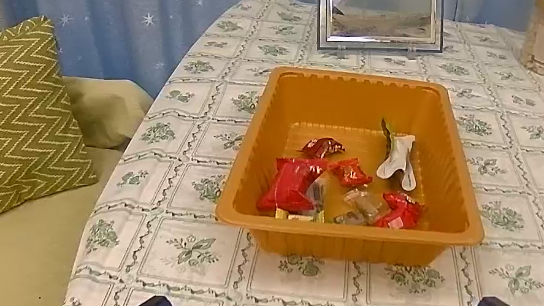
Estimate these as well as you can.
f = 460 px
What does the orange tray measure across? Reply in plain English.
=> 213 millimeters
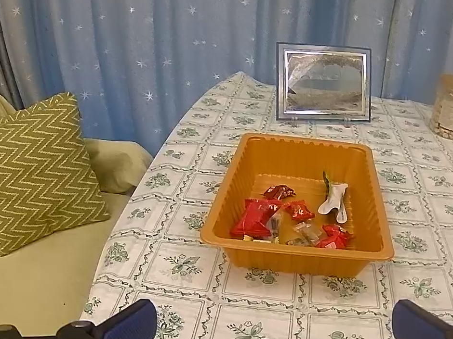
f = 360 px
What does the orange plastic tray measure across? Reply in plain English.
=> 214 millimeters
